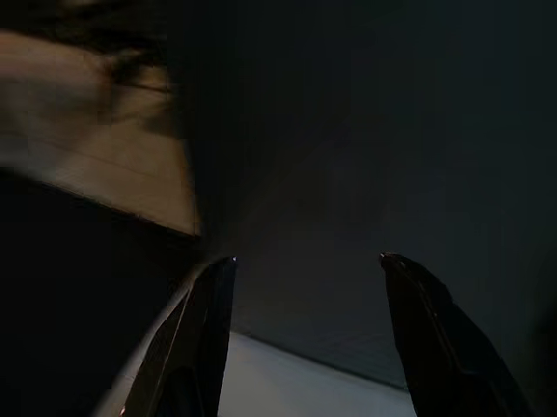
1. Is the spot at (399, 265) out past 0.07 meters from the camera? Reply YES or NO.
YES
2. Which of the two, the spot at (161, 357) or the spot at (218, 272), is further from the camera?
the spot at (218, 272)
3. The spot at (230, 267) vs the spot at (133, 395): is the first one farther from the camera? Reply YES or NO.
YES
4. Guess how far the spot at (418, 268) is from the lens.
0.096 meters
